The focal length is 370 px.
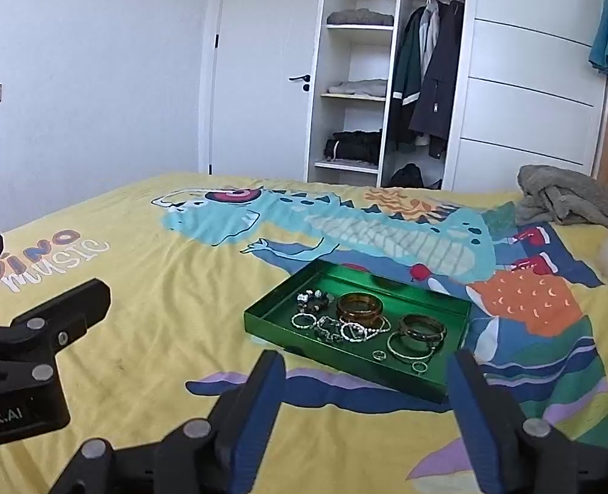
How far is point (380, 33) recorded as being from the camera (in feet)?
5.470

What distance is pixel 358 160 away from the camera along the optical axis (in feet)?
6.378

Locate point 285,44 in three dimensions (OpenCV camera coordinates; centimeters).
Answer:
(-17.6, -138.6, 227.2)

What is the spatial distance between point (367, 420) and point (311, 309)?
0.231 meters

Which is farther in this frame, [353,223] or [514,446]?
[353,223]

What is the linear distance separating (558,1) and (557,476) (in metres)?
1.936

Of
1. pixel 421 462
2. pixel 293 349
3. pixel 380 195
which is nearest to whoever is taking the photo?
pixel 421 462

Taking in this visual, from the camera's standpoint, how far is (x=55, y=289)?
60.2 cm

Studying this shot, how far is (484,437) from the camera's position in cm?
7.6

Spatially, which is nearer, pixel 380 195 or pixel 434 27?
pixel 380 195

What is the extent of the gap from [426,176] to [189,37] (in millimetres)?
1972

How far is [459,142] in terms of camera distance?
1565 millimetres

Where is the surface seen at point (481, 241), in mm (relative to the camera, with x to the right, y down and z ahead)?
(461, -16, 886)

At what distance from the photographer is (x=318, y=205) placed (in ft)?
3.658

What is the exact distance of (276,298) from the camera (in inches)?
23.52

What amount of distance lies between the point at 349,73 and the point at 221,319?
2039 millimetres

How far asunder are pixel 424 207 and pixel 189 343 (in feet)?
2.985

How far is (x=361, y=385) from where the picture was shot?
43.5 centimetres

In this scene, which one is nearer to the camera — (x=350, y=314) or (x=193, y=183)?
(x=350, y=314)

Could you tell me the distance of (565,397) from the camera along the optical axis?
334 millimetres

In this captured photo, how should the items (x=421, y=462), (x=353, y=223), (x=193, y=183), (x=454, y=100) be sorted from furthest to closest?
(x=454, y=100) → (x=193, y=183) → (x=353, y=223) → (x=421, y=462)

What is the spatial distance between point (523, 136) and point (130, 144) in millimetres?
2248

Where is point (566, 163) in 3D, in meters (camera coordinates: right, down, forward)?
(1.207, -0.412, 1.380)
